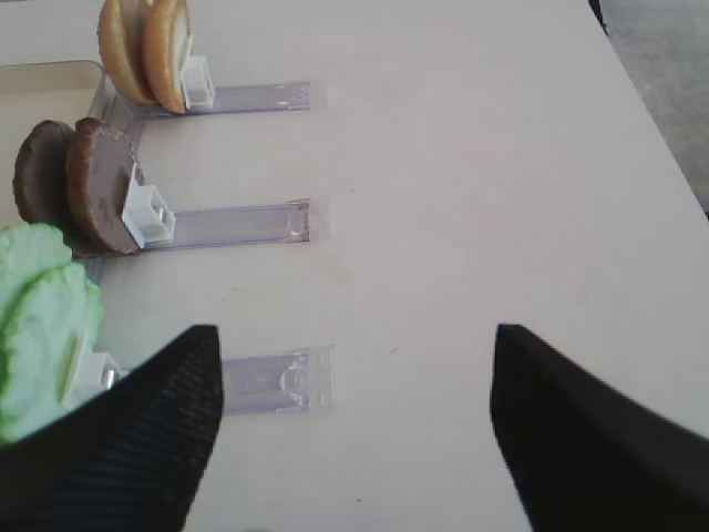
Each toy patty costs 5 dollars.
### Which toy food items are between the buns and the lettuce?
The brown patties

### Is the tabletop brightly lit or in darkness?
Brightly lit

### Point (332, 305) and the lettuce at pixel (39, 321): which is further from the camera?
Depth comparison of point (332, 305) and the lettuce at pixel (39, 321): the farther is point (332, 305).

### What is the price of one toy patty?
One toy patty costs 5 dollars.

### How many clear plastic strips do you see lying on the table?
Three

